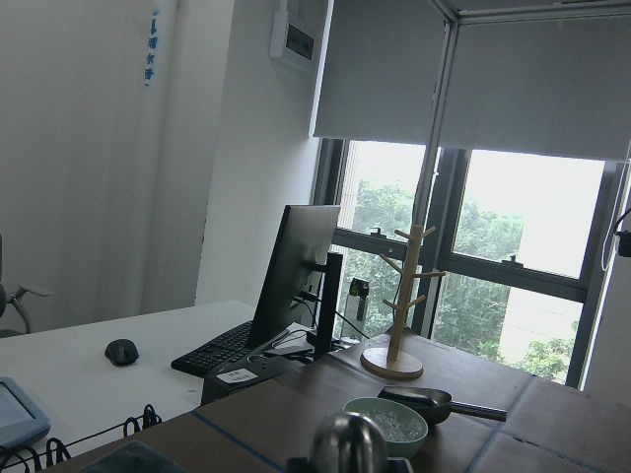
Input: As seen in the photo, which lies farther from the camera: pixel (589, 396) or pixel (315, 379)?
Output: Pixel (589, 396)
Input: If I drew a straight line from pixel (229, 140) to pixel (589, 396), how long would it be? (in m)
Output: 1.9 m
Input: When you look at this picture and think about how far things are from the camera, which would you say is nearer, pixel (136, 443) or pixel (229, 140)?
Output: Pixel (136, 443)
Input: What distance is pixel (566, 155) from the camera at? (in m)
Output: 2.3 m
Input: What depth does the camera see pixel (255, 63) at? (in m)
Output: 2.5 m
Input: Please report the distance between the lens and pixel (187, 22). (in m)
Output: 2.4 m
